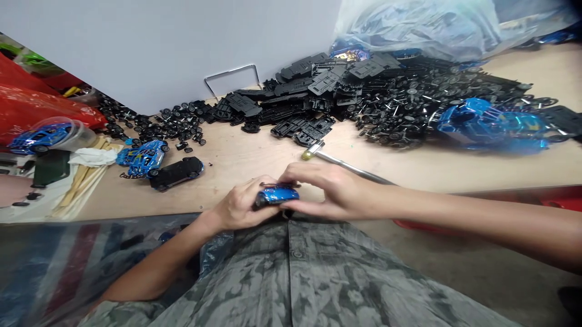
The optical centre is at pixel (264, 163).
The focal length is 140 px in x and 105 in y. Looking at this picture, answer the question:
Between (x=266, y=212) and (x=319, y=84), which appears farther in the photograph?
(x=319, y=84)

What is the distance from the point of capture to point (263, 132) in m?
0.375

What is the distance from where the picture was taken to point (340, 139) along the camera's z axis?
0.344m

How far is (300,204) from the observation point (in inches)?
6.88

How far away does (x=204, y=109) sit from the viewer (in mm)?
432

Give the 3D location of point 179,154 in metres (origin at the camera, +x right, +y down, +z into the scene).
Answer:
(-0.231, -0.031, 0.385)

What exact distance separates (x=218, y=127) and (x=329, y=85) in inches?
12.66

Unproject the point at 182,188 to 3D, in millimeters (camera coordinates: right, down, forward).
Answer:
(-200, 82, 343)

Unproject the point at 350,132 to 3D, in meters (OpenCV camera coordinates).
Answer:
(0.210, -0.098, 0.346)

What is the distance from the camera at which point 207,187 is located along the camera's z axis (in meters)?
0.335

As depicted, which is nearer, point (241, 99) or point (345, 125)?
point (345, 125)

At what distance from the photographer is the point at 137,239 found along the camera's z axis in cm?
103.3

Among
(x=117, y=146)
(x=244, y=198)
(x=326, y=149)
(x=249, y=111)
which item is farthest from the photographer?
(x=117, y=146)

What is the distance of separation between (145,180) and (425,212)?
52.1 cm

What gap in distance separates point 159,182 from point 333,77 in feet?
1.735

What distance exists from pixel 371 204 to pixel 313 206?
0.057m

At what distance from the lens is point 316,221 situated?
0.329 meters

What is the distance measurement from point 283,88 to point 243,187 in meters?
0.380

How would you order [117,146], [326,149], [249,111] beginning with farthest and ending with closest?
[117,146]
[249,111]
[326,149]

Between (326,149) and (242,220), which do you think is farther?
(326,149)

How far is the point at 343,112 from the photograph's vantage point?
353mm

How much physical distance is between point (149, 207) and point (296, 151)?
393 millimetres

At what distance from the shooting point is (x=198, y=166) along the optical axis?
1.063ft
